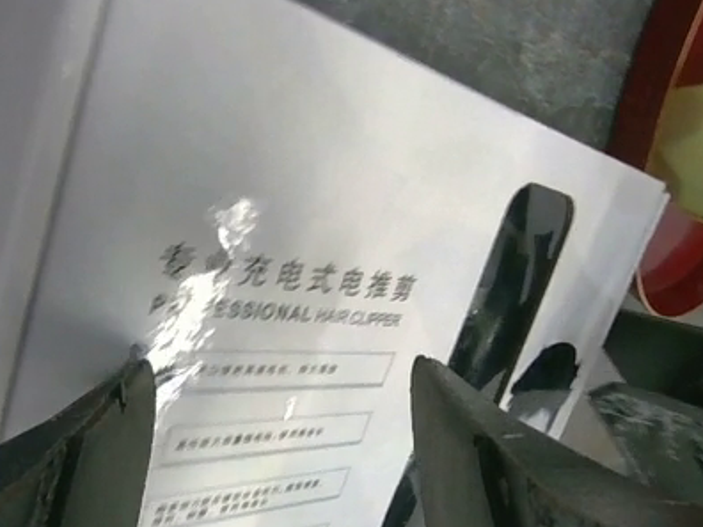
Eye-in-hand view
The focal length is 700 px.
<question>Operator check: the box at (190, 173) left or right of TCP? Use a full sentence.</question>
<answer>In the photo, the box at (190, 173) is found to the left of the gripper.</answer>
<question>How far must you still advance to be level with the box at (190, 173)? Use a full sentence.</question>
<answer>The fingertips would draw even with the box at (190, 173) after a forward move of 1.0 inches.</answer>
